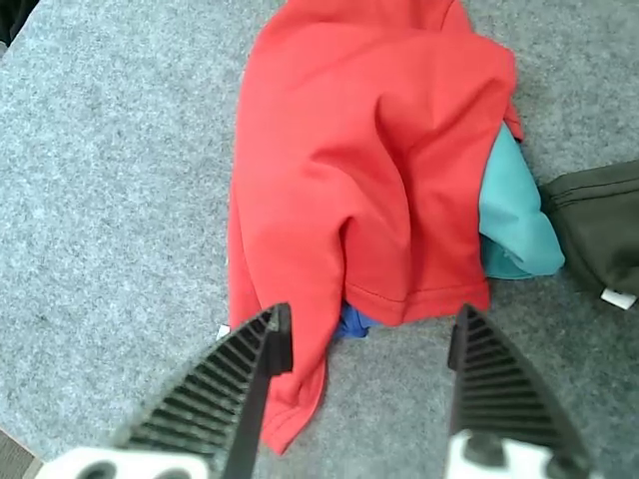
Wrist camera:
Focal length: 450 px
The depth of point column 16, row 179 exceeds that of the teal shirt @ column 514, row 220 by 11.6 centimetres.
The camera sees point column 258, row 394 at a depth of 10.6 centimetres.
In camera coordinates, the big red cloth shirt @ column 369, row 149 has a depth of 21.2 centimetres.
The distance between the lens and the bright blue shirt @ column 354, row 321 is 26.9 centimetres.
